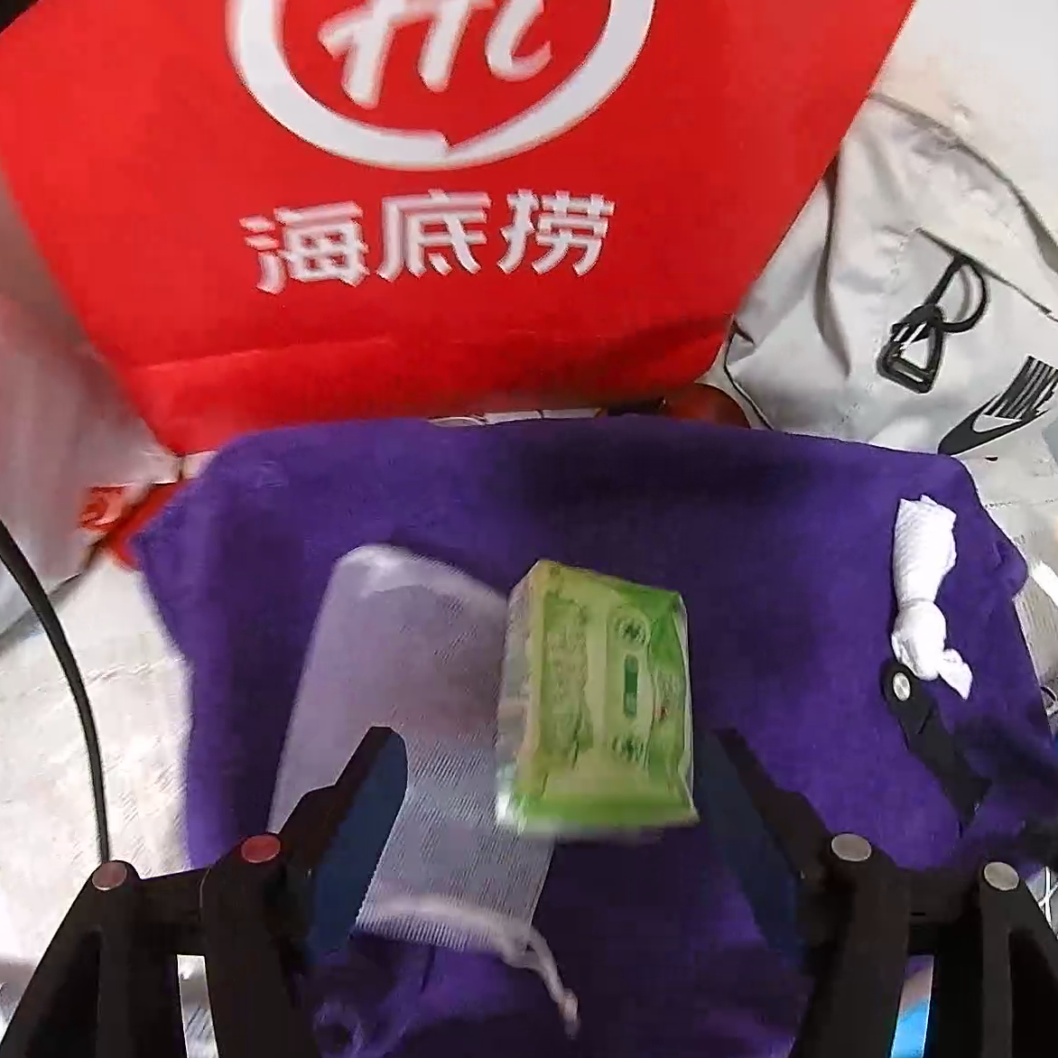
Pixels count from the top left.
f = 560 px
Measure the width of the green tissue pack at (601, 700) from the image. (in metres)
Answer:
0.057 m
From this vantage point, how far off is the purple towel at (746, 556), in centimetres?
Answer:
Maybe 20.8 cm.
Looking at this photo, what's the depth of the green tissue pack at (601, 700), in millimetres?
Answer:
About 144 mm from the camera.
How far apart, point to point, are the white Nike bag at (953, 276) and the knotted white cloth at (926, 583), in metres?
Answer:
It's about 0.136 m.
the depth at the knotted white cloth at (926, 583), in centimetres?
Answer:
The knotted white cloth at (926, 583) sits about 21.0 cm away.
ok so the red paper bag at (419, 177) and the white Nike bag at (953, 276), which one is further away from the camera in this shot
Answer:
The white Nike bag is deeper.
